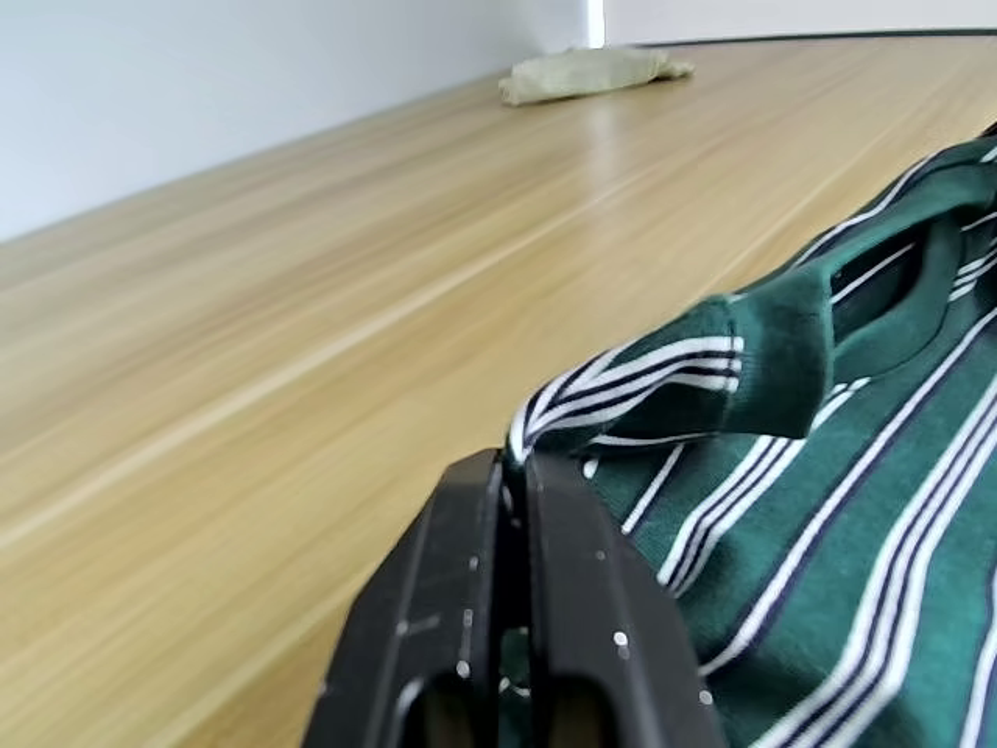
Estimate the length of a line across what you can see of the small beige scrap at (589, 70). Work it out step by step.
True size ≈ 19.5 cm
Edge pixels: (501, 84), (669, 58)
Size in pixels = √((669 − 501)² + (84 − 58)²) = 170 px
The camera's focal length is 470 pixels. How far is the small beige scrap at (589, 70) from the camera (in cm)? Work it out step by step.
Depth = focal length × true size / size in pixels = 470 × 19.5 / 170 = 53.9 cm
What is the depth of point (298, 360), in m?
0.24
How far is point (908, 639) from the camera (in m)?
0.10
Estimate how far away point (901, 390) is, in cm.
15.2
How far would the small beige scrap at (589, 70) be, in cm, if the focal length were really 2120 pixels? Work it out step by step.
Depth = focal length × true size / size in pixels = 2120 × 19.5 / 170 = 243.2 cm
